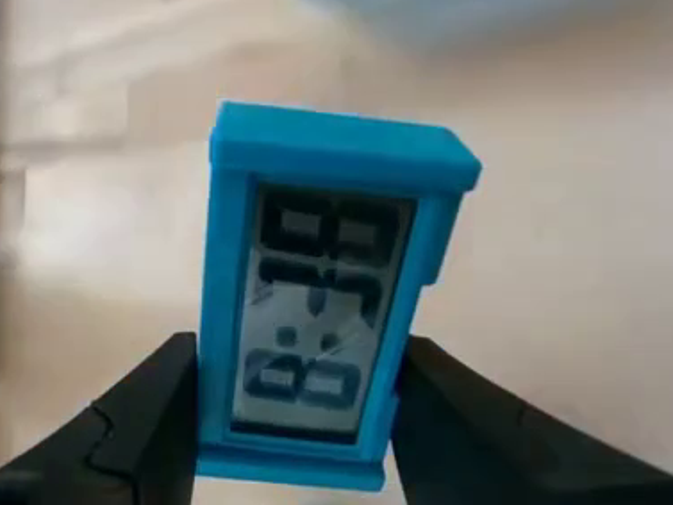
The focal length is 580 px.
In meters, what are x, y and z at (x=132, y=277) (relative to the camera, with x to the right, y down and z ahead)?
(-0.127, 0.015, 0.346)

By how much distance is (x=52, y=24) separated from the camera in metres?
0.399

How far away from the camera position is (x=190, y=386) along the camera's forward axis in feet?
0.273

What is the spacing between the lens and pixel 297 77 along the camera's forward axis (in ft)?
0.991

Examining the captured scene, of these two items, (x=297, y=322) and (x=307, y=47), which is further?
(x=307, y=47)

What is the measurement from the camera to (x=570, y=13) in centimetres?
24.7

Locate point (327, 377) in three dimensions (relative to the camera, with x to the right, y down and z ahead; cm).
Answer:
(-0.2, 2.0, 9.2)

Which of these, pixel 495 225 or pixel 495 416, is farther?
pixel 495 225

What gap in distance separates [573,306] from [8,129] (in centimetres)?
40.4

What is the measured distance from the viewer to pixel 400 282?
0.279 ft

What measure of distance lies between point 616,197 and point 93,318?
29.7 centimetres

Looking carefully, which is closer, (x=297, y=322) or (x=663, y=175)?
(x=297, y=322)

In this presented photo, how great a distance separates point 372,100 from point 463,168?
214 millimetres

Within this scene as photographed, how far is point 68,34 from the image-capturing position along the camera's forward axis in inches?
15.33

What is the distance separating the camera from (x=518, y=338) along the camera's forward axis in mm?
248

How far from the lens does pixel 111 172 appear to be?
0.361m

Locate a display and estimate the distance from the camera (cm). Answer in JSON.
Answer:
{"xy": [325, 306], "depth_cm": 8.6}

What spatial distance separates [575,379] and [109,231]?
10.72 inches
